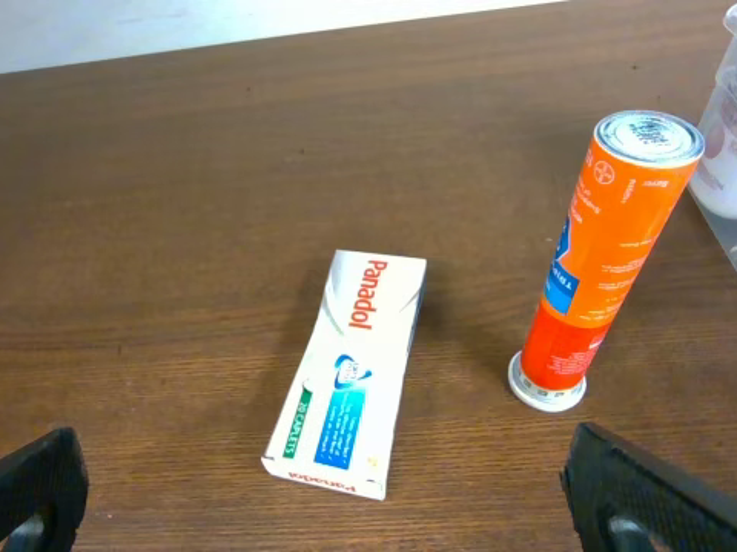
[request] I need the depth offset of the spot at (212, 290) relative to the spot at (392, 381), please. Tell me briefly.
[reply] 8.2 cm farther.
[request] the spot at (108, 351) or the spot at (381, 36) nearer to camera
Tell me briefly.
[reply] Closer: the spot at (108, 351)
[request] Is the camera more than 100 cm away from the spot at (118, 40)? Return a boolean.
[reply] false
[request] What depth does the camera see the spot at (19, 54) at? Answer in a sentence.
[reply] I'd estimate 54.3 cm.
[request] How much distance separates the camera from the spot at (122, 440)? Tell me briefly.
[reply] Approximately 23.6 cm.
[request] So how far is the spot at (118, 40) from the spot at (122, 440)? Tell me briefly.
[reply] 49.3 cm or so.
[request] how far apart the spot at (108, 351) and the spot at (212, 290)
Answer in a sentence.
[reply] That's roughly 6.9 cm.
